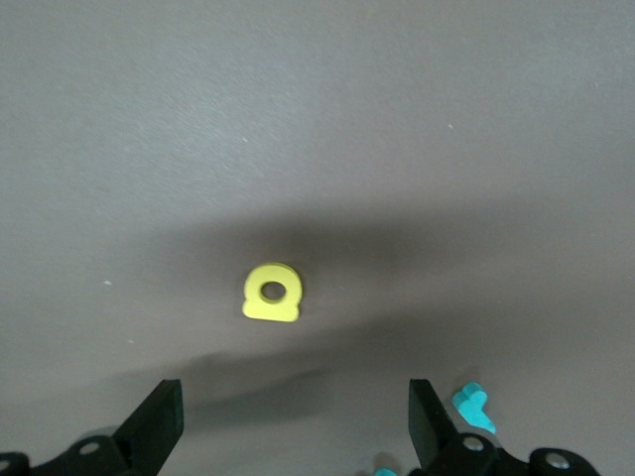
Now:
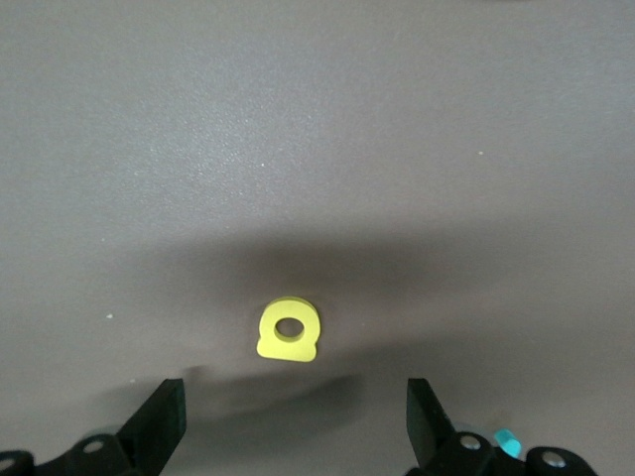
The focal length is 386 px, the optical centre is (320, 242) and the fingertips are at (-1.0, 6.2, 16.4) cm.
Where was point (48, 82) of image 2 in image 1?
[38, 62]
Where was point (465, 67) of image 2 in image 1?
[436, 44]
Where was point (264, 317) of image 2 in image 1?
[249, 281]
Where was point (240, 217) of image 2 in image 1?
[225, 189]
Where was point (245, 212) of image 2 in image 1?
[230, 185]
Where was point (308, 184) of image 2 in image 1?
[287, 158]
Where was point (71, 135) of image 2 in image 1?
[63, 113]
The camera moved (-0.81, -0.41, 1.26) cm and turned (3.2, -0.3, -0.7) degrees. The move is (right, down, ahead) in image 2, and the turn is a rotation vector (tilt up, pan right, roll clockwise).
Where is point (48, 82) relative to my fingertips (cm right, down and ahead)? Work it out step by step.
In image 1: (38, 62)
Lens distortion: small
Without the rotation = (38, 62) rotated by (-3.2, 0.3, 0.7) degrees = (50, 85)
Shift in y = 85 - 82 = 3 px, too small to triangulate
Estimated depth ≈ 14.5 cm
Right of the camera ≈ -10.4 cm
Down from the camera ≈ -6.1 cm
From the fingertips = (right, down, depth) - fingertips = (-10.4, -6.1, 14.5) - (-1.0, 6.2, 16.4) = (-9.4, -12.3, -1.9) cm
Between the fingers? no
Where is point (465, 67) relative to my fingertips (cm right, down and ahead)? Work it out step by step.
In image 1: (436, 44)
Lens distortion: small
Without the rotation = (436, 44) rotated by (-3.2, 0.3, 0.7) degrees = (437, 72)
Shift in x = 437 - 465 = -28 px
Pixels from centre = 437 - 320 = 117 px
Depth = (focal length · move right - pixels from centre · move ahead) / shift = (386 · (-0.81) - 117 · 1.26) / (-28) = (-312.66 - 147.42) / (-28) = -460.08 / (-28) = 16.4 cm
Right of the camera = (x - centre x) · depth / focal length = (465 - 320) · 16.4 / 386 = 6.2 cm
Down from the camera = (y - centre y) · depth / focal length = (67 - 242) · 16.4 / 386 = -7.4 cm
From the fingertips = (right, down, depth) - fingertips = (6.2, -7.4, 16.4) - (-1.0, 6.2, 16.4) = (7.2, -13.6, 0.0) cm
Between the fingers? no
